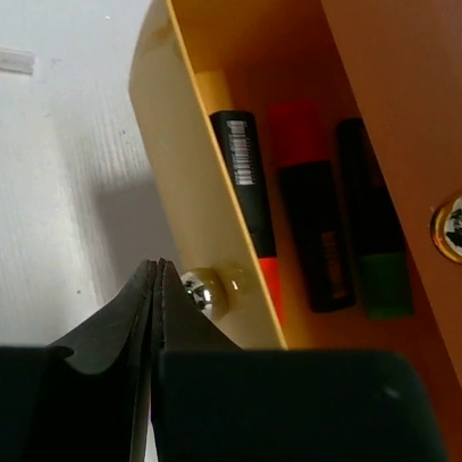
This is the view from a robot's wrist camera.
[request] the stubby black highlighter at (297, 135), width
Use centimeters.
[reply] 2.5 cm
[request] I'd like the real length of the stubby black highlighter at (297, 135), please. Use centimeters.
[reply] 10.4 cm
